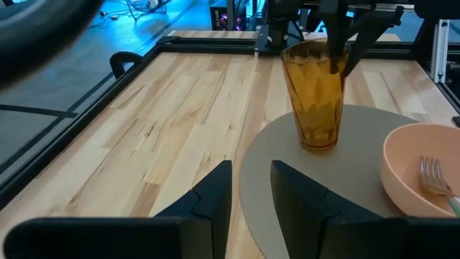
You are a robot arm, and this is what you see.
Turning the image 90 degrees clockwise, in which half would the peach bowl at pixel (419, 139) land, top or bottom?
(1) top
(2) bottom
2

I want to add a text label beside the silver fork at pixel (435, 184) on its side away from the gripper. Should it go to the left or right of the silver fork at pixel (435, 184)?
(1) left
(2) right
2

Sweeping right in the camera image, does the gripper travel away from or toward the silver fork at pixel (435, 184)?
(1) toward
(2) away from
1

